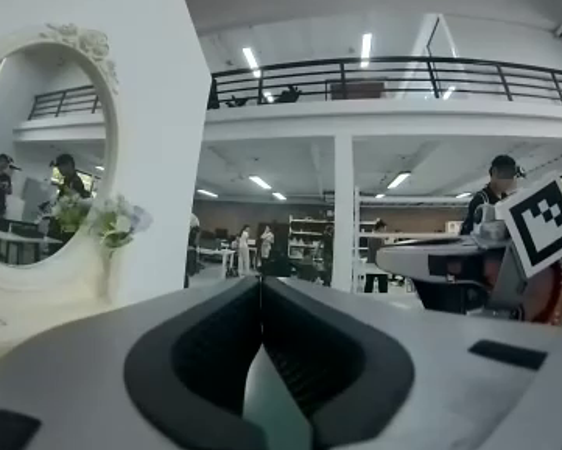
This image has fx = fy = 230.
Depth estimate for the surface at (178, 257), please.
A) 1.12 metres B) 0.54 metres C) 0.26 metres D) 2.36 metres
A) 1.12 metres
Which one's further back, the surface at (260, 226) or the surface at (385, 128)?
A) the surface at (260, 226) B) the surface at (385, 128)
A) the surface at (260, 226)
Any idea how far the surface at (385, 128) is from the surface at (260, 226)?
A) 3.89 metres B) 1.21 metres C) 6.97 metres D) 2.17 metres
A) 3.89 metres
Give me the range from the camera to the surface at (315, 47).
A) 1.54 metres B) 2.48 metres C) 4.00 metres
C) 4.00 metres
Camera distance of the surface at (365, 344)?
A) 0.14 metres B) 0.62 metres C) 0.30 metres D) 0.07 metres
D) 0.07 metres
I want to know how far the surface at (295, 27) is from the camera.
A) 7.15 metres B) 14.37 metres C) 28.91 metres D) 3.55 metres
D) 3.55 metres
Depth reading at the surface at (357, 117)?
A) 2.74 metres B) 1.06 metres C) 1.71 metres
A) 2.74 metres
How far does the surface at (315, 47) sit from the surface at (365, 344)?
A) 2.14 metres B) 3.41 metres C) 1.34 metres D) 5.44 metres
D) 5.44 metres
